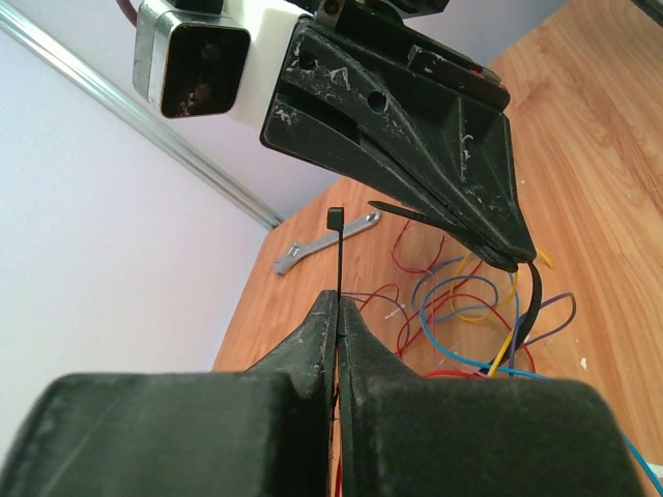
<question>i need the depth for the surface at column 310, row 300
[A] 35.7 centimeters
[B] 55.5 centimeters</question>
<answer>B</answer>
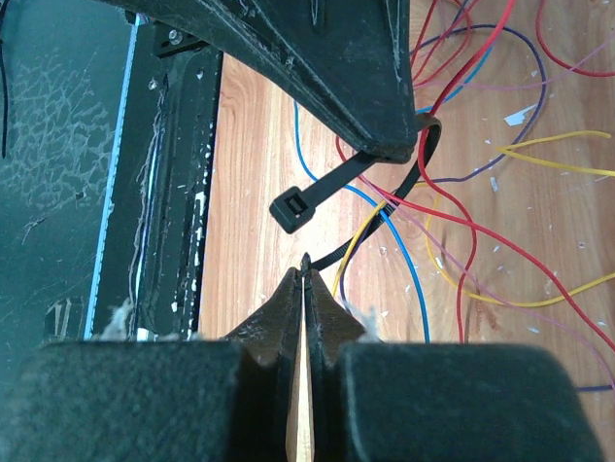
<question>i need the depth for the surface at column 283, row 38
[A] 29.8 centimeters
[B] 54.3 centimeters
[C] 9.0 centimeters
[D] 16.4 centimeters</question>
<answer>C</answer>
